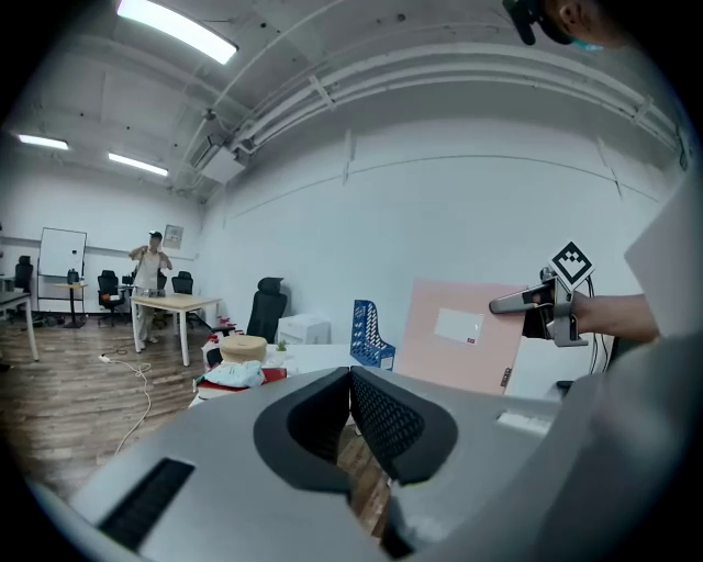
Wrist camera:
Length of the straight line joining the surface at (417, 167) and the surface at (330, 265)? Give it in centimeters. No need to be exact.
approximately 107 centimeters
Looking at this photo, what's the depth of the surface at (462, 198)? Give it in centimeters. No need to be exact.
approximately 94 centimeters
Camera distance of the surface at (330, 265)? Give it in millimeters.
approximately 1410 millimeters
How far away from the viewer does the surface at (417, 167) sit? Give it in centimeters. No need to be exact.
approximately 109 centimeters
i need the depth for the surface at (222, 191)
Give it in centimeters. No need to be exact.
approximately 294 centimeters
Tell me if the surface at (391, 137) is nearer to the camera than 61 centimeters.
no
